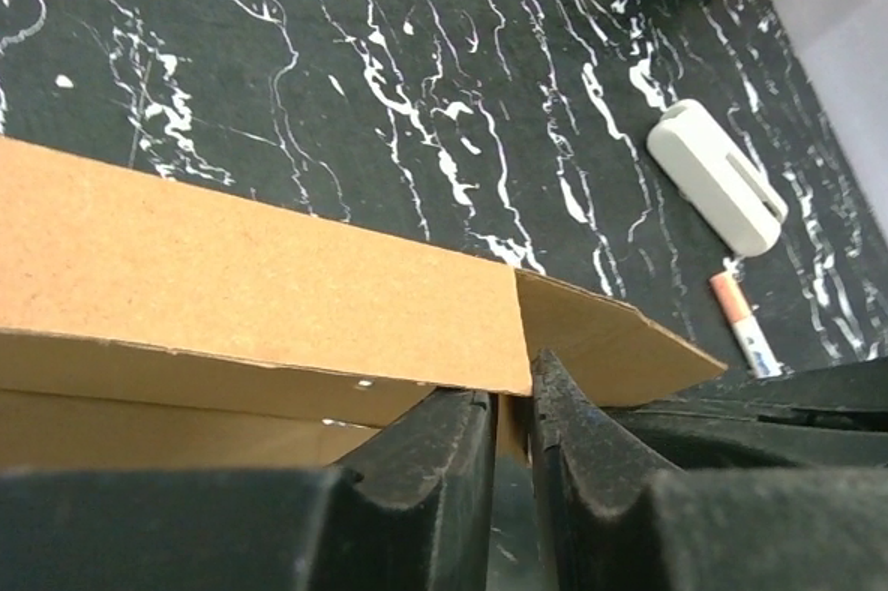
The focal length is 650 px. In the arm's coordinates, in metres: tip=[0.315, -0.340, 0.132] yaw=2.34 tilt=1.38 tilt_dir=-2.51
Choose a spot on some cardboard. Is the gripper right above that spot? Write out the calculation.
Cardboard: pixel (198, 270)
Where the gripper would land: (333, 450)
Offset right in the picture ≈ -0.069 m
Offset up in the picture ≈ -0.005 m, ignoring height (the point only appears above the landing spot because of the viewpoint)
Picture right, in the arm's axes = (cos(yaw), sin(yaw)) = (cos(2.34), sin(2.34)) = (-0.696, 0.718)
Picture up, in the arm's axes = (-sin(yaw), cos(yaw)) = (-0.718, -0.696)
Move = offset right · picture right + offset up · picture up = -0.069 · (-0.696, 0.718) + (-0.005) · (-0.718, -0.696) = (0.052, -0.046) m
Target = tip + move = (0.315, -0.340) + (0.052, -0.046) = (0.367, -0.386) m
Length of the move = √(0.052² + (-0.046)²) = 0.069 m
Lined up (within 0.02 m)? 0.069 ≥ 0.02, so no
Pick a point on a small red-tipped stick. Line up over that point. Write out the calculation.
Small red-tipped stick: pixel (740, 318)
Where the gripper would land: (333, 450)
Offset right in the picture ≈ 0.231 m
Offset up in the picture ≈ 0.103 m
Picture right, in the arm's axes = (cos(yaw), sin(yaw)) = (cos(2.34), sin(2.34)) = (-0.696, 0.718)
Picture up, in the arm's axes = (-sin(yaw), cos(yaw)) = (-0.718, -0.696)
Move = offset right · picture right + offset up · picture up = 0.231 · (-0.696, 0.718) + 0.103 · (-0.718, -0.696) = (-0.235, 0.094) m
Target = tip + move = (0.315, -0.340) + (-0.235, 0.094) = (0.080, -0.246) m
Length of the move = √((-0.235)² + 0.094²) = 0.253 m
Lined up already (within 0.02 m)? 0.253 ≥ 0.02, so no
